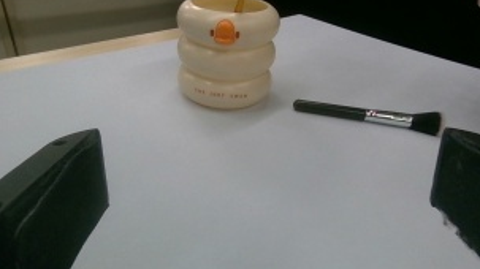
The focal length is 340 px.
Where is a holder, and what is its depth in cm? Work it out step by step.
Location: (227, 51)
Opposite edges: (177, 52), (275, 49)
Span in pixels = √((275 − 177)² + (52 − 49)²) = 98 px
True span ≈ 9.9 cm
Depth = focal length × true span ÷ span in pixels = 340 × 9.9 ÷ 98 = 34.3 cm
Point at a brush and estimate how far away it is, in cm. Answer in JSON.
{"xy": [369, 116], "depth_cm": 35.1}
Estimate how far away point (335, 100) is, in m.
0.393
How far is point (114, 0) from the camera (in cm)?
161.3
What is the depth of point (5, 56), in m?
1.381
